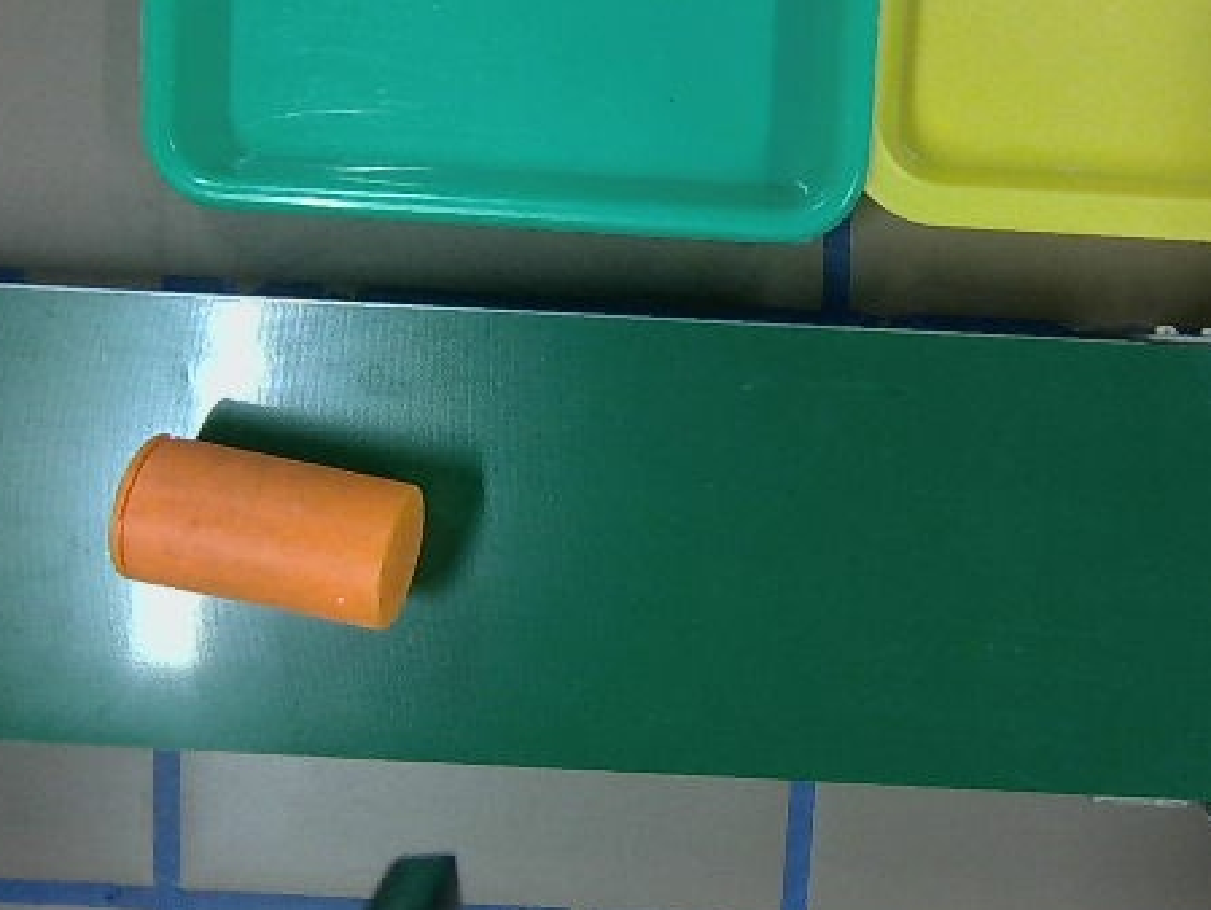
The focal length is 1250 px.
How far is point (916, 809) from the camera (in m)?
0.485
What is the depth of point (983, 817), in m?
0.486
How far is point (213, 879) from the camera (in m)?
0.489
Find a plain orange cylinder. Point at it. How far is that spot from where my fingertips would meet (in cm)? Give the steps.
Where the fingertips would meet: at (832, 876), depth ≈ 16.0 cm
Plain orange cylinder: at (211, 518), depth ≈ 37.7 cm
Forward = object depth - fingertip depth = 37.7 - 16.0 = 21.7 cm
Right of the fingertips ≈ -17.1 cm
Down from the fingertips ≈ -3.0 cm
Total distance = sqrt(forward^2 + right^2 + down^2) = sqrt(21.7^2 + (-17.1)^2 + (-3.0)^2) = 27.8 cm
